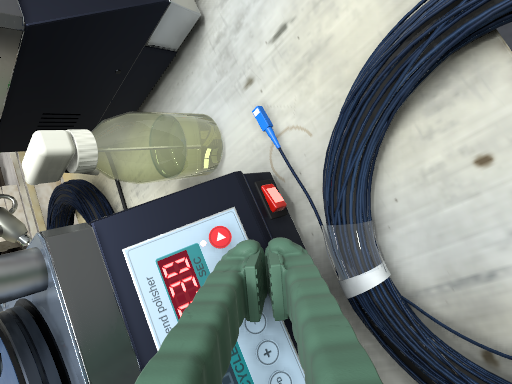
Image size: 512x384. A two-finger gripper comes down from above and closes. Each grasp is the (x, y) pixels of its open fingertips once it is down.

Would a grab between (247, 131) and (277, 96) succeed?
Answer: Yes

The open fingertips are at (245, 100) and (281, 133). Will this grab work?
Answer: No

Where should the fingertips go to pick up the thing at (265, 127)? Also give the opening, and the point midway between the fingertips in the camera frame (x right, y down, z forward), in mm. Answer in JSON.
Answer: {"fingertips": [[252, 143], [284, 101]], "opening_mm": 53, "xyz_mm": [11, -62, 317]}

